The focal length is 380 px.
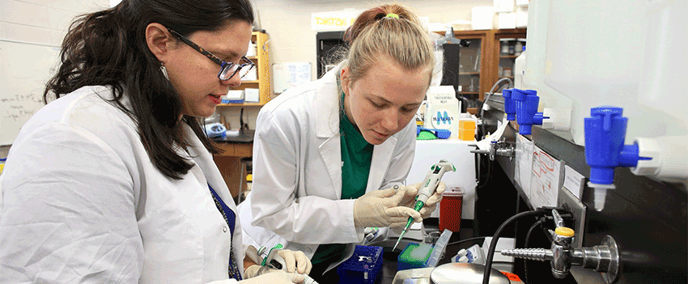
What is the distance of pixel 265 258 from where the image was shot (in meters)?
1.09

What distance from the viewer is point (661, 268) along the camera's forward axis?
498 millimetres

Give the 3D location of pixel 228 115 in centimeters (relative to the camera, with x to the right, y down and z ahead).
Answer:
(-192, -44, 635)

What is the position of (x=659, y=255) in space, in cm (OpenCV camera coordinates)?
(41, 15, 50)

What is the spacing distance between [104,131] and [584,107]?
0.89 metres

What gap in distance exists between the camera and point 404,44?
1120mm

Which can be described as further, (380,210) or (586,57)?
(380,210)

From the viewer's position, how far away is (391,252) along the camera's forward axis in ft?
4.54

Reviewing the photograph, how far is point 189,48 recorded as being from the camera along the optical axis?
29.8 inches

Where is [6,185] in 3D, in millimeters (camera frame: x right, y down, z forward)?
(-486, 63, 549)

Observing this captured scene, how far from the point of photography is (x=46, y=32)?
345cm

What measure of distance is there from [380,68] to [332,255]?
0.75 m

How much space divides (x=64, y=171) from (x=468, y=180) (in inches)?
65.6

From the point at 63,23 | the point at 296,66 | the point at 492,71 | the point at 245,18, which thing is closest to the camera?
the point at 245,18

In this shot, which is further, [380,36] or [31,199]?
[380,36]

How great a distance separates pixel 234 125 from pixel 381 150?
532 cm

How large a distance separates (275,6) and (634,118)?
6.21 m

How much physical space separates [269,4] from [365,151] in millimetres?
5370

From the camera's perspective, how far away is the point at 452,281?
85 centimetres

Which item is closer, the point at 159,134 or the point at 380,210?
the point at 159,134

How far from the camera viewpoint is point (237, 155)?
422cm

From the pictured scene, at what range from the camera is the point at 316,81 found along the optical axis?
1.43 m

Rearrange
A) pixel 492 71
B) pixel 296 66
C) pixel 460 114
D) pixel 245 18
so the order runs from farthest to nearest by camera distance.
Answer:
pixel 296 66 > pixel 492 71 > pixel 460 114 > pixel 245 18
